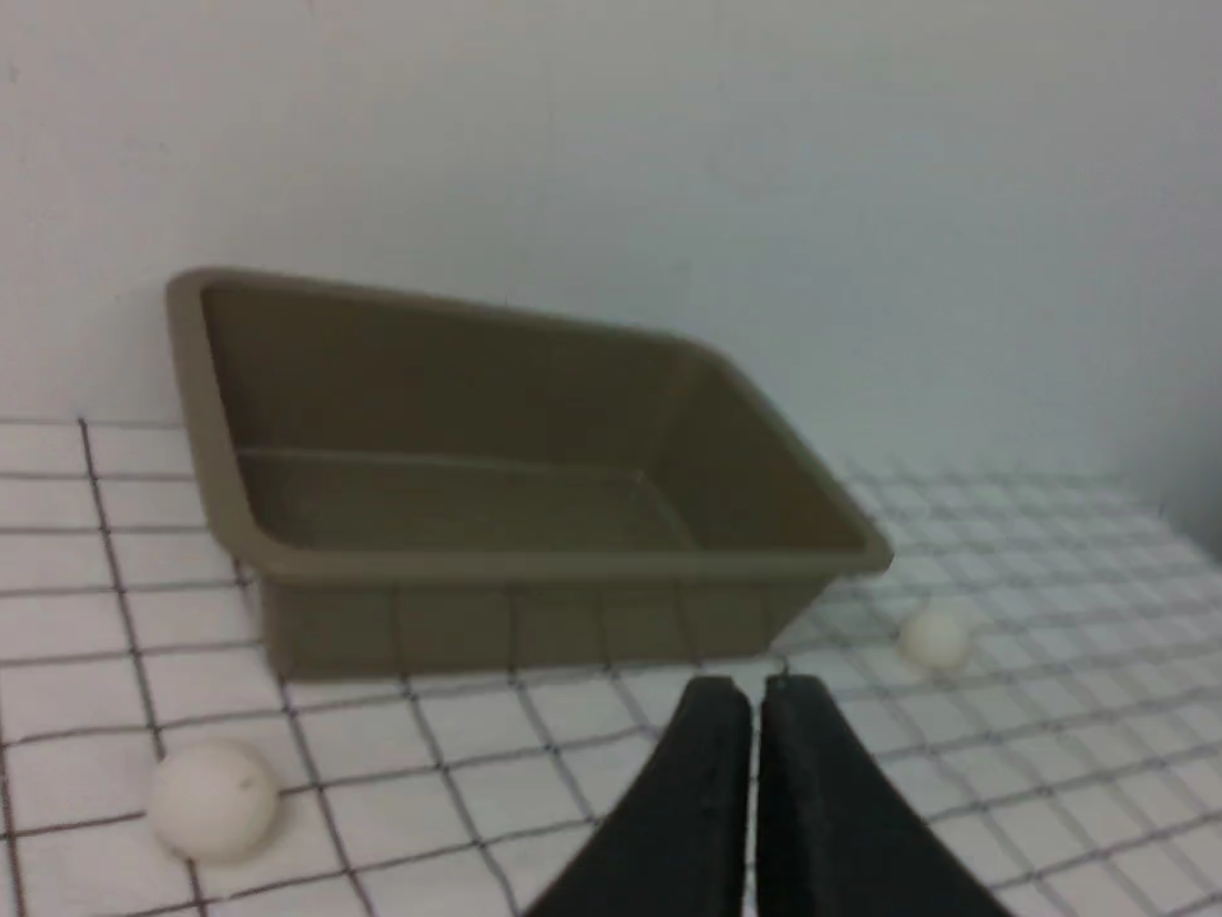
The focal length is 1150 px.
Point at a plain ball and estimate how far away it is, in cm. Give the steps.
Position in the image: (211, 797)
Edge pixels: (204, 861), (222, 740)
Span in the image = √((222 − 204)² + (861 − 740)²) = 122 px
Real span ≈ 3.9 cm
Depth = focal length × real span / span in the image = 1150 × 3.9 / 122 = 36.8 cm
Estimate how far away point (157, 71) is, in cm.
48.8
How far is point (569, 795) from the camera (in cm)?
47.0
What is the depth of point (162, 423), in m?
0.578
